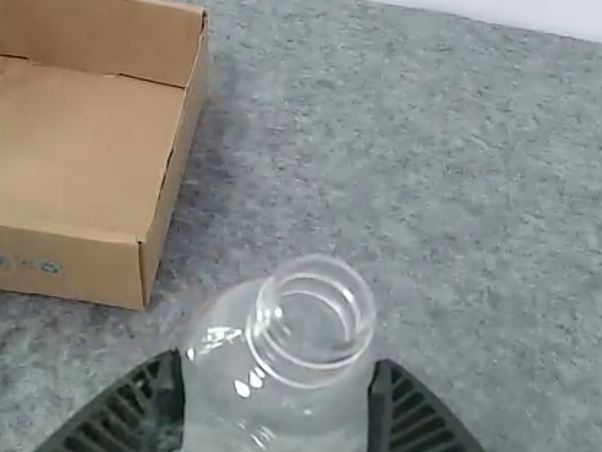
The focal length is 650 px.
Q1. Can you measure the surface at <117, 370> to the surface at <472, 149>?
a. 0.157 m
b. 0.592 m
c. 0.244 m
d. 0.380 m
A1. c

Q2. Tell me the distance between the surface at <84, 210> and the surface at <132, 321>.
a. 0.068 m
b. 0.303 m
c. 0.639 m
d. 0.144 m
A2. a

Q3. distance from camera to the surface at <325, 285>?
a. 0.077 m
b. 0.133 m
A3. b

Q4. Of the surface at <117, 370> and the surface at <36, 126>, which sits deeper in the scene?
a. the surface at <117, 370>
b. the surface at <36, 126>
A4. b

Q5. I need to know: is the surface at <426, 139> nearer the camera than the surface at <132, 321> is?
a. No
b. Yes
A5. a

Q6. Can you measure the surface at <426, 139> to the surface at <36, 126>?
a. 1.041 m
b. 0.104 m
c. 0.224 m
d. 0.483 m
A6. c

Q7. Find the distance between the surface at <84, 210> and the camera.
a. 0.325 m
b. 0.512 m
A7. a

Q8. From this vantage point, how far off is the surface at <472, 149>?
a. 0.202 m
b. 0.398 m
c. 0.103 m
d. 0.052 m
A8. b

